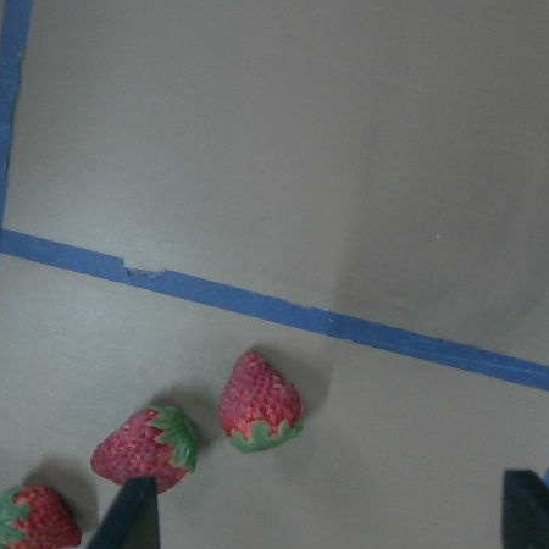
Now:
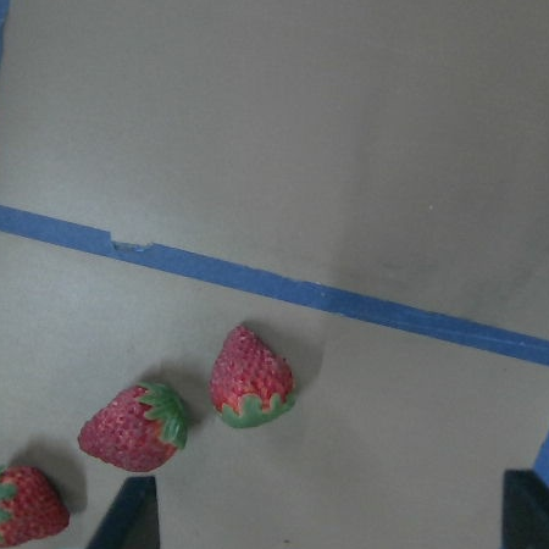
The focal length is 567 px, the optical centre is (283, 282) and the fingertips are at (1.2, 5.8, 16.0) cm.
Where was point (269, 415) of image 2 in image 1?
[277, 441]
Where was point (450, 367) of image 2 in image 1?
[456, 393]
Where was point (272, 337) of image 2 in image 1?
[281, 363]
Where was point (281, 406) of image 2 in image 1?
[289, 432]
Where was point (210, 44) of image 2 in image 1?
[222, 77]
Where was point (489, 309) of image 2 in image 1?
[495, 336]
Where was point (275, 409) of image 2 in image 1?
[283, 435]
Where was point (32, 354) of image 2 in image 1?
[46, 376]
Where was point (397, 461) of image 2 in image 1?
[403, 485]
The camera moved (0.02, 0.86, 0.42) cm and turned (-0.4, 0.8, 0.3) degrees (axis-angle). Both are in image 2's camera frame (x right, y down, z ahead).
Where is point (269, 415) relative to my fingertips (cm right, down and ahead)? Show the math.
Same point in image 1: (277, 441)
Lens distortion: small
Without the rotation = (277, 441) rotated by (0.4, -0.8, -0.3) degrees = (270, 437)
Parallax in y = 437 - 415 = 22 px
Pixels from centre = 437 - 282 = 155 px
Depth = (focal length * move down - pixels from centre * move ahead) / parallax = (567 * 0.86 - 155 * 0.42) / 22 = (487.62 - 65.1) / 22 = 422.52 / 22 = 19.2 cm
Right of the camera = (x - centre x) * depth / focal length = (269 - 283) * 19.2 / 567 = -0.5 cm
Down from the camera = (y - centre y) * depth / focal length = (415 - 282) * 19.2 / 567 = 4.5 cm
From the fingertips = (right, down, depth) - fingertips = (-0.5, 4.5, 19.2) - (1.2, 5.8, 16.0) = (-1.7, -1.3, 3.2) cm
Would closing now pinch that exact spot? no
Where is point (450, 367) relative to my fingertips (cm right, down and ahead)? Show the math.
Same point in image 1: (456, 393)
Lens distortion: small
Without the rotation = (456, 393) rotated by (0.4, -0.8, -0.3) degrees = (448, 388)
Parallax in y = 388 - 367 = 21 px
Pixels from centre = 388 - 282 = 106 px
Depth = (focal length * move down - pixels from centre * move ahead) / parallax = (567 * 0.86 - 106 * 0.42) / 21 = (487.62 - 44.52) / 21 = 443.1 / 21 = 21.1 cm
Right of the camera = (x - centre x) * depth / focal length = (450 - 283) * 21.1 / 567 = 6.2 cm
Down from the camera = (y - centre y) * depth / focal length = (367 - 282) * 21.1 / 567 = 3.2 cm
From the fingertips = (right, down, depth) - fingertips = (6.2, 3.2, 21.1) - (1.2, 5.8, 16.0) = (5.0, -2.6, 5.1) cm
Would closing now pinch that exact spot? no
